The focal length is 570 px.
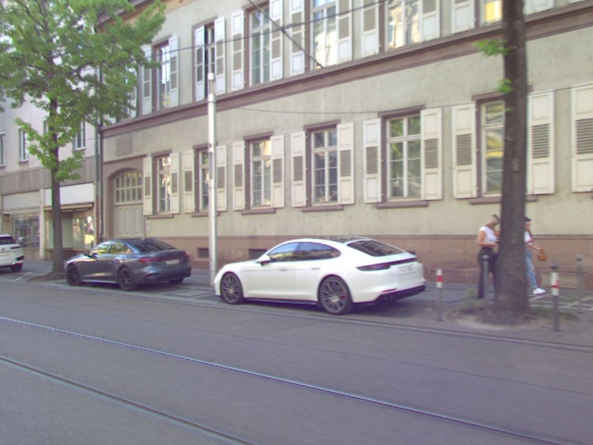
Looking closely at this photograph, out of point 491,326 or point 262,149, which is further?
point 262,149

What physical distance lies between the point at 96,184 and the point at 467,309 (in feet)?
69.2

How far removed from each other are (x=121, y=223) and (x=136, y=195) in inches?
66.8

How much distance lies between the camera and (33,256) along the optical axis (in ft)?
104

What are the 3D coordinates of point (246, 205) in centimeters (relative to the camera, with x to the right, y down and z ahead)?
(-176, -58, 2007)

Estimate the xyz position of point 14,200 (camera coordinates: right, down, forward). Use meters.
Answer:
(-16.35, -1.23, 33.51)

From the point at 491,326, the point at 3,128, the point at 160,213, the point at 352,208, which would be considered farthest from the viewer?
the point at 3,128

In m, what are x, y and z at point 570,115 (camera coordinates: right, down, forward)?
(6.16, -2.34, 12.74)

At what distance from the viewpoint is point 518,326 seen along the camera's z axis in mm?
8884

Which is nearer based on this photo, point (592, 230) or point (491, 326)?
point (491, 326)

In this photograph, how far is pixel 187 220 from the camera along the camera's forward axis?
2237cm

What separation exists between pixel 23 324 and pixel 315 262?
531cm

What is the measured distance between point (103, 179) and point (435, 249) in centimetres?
1742

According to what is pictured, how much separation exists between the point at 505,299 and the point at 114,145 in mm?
19770

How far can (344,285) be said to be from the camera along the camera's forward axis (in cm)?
1039

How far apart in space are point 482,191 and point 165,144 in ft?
44.8

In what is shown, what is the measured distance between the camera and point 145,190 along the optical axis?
2417 centimetres

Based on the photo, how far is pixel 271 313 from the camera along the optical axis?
443 inches

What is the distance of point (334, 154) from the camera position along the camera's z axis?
20300 mm

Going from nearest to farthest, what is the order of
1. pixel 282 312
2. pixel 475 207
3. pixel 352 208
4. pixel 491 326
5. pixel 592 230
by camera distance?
1. pixel 491 326
2. pixel 282 312
3. pixel 592 230
4. pixel 475 207
5. pixel 352 208

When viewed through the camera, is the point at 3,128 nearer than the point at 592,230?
No

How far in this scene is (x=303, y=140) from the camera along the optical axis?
715 inches

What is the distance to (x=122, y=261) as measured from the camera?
52.1 ft
